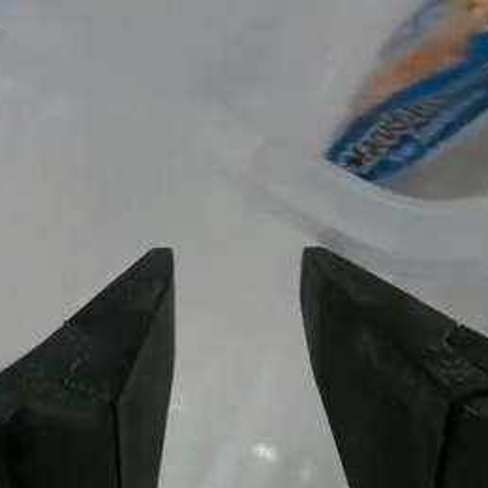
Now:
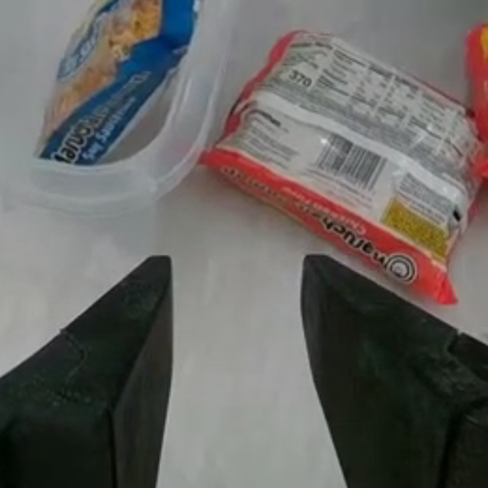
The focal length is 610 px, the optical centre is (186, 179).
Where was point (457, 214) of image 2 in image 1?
out of view
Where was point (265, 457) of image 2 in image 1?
out of view
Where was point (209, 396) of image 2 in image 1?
out of view
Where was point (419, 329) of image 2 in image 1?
on the gripper
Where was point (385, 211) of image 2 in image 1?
out of view
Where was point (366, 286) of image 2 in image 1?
on the gripper
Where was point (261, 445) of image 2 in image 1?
out of view
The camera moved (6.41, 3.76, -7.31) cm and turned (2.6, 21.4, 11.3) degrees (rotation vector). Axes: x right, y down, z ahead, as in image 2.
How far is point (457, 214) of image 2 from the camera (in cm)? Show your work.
Match in image 1: out of view, so can't triangulate
Estimated depth ≈ 29.4 cm
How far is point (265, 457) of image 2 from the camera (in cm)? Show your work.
Match in image 1: out of view, so can't triangulate
Estimated depth ≈ 26.5 cm
